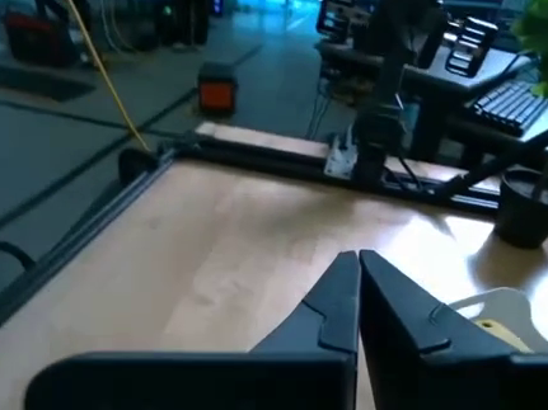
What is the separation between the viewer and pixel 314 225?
2.148ft

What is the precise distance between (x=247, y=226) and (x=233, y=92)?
2.590 m

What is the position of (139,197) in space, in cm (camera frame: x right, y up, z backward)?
(-21.3, 1.2, -68.8)

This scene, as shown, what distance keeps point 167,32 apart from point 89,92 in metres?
1.594

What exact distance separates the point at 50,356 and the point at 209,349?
15.4 cm

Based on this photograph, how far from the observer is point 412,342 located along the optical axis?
0.060 m

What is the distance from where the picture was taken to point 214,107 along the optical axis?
3144 millimetres

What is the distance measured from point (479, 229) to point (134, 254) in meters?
0.552

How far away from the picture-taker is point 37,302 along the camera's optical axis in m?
0.492

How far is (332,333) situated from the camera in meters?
0.064

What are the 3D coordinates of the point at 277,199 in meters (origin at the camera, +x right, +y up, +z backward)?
(0.009, 0.009, -0.714)

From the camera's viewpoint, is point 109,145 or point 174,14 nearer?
point 109,145

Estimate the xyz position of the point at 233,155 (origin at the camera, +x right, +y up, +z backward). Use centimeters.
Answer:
(-7.6, 9.6, -81.0)

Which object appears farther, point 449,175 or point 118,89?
point 118,89

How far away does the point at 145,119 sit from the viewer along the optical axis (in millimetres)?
2933

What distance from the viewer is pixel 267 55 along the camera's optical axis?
453.1 cm

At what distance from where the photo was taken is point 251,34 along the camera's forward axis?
5.226 metres

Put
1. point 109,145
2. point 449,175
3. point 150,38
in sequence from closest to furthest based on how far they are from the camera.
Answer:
point 449,175
point 109,145
point 150,38

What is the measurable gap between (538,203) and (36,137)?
8.952ft

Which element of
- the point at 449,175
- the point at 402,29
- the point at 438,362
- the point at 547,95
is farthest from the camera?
the point at 449,175

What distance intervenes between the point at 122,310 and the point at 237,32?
5274mm

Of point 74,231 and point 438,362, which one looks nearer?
point 438,362

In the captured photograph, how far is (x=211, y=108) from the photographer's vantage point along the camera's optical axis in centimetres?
314.6
